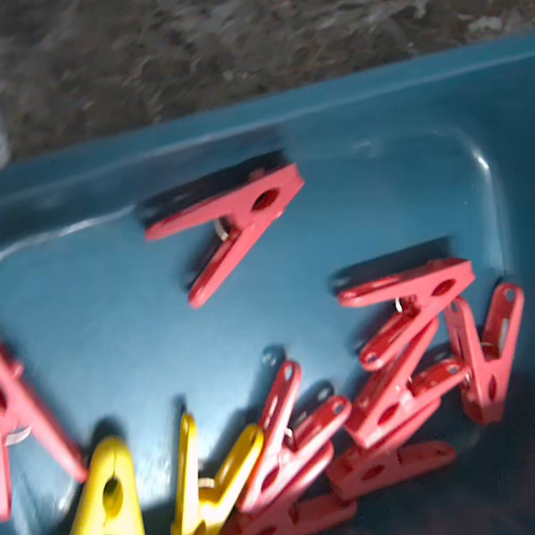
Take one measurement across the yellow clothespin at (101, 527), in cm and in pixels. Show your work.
True size ≈ 2.4 cm
Endpoints: (71, 533), (142, 521)
Apparent size = sqrt((142 - 71)^2 + (533 - 521)^2) = 72 px
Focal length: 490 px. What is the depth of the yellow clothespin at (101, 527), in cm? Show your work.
Distance from the camera = focal length * true size / apparent size = 490 * 2.4 / 72 = 16.3 cm
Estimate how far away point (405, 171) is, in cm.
19.1
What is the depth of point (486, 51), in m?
0.119
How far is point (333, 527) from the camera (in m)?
0.196
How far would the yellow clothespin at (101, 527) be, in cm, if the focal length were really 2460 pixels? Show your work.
Distance from the camera = focal length * true size / apparent size = 2460 * 2.4 / 72 = 82.0 cm
